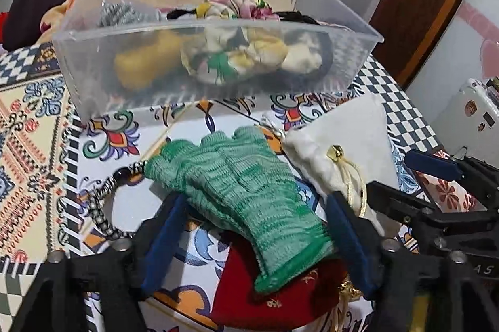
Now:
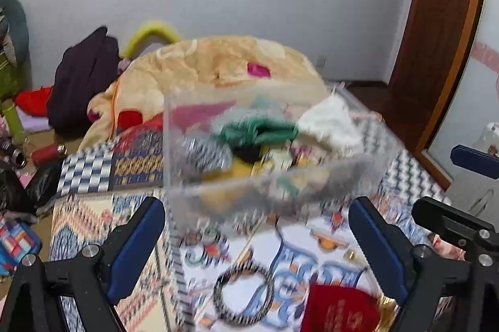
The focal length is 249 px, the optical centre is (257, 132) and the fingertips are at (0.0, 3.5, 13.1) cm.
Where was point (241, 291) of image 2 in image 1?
[146, 200]
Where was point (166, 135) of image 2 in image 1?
out of view
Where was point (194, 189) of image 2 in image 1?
[87, 33]
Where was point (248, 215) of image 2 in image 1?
[173, 98]
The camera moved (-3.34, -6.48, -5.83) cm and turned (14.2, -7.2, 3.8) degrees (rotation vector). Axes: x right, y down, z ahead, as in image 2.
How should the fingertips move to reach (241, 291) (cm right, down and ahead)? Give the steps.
In image 1: (146, 200)
Lens distortion: too large to triangulate
Depth by eye ≈ 18.9 cm
Right of the camera ≈ -1.4 cm
Down from the camera ≈ 14.3 cm
Offset = (right, down, depth) − fingertips = (-1.4, 14.3, 18.9) − (0.0, 3.5, 13.1) = (-1.4, 10.8, 5.8) cm
Would the fingertips close on that exact spot? no
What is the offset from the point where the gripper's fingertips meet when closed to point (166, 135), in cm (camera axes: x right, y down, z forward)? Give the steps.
In image 1: out of view, so can't triangulate
Depth by eye ≈ 23.2 cm
Right of the camera ≈ -8.8 cm
Down from the camera ≈ 0.3 cm
Offset = (right, down, depth) − fingertips = (-8.8, 0.3, 23.2) − (0.0, 3.5, 13.1) = (-8.8, -3.2, 10.1) cm
Would the fingertips close on that exact spot? no
